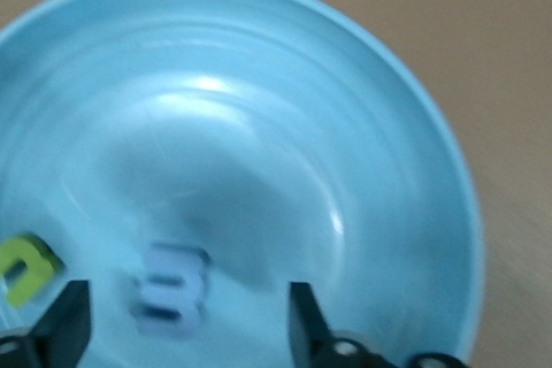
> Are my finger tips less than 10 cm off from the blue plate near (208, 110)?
yes
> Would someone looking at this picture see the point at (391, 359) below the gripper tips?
yes
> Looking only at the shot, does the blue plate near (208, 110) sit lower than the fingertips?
no
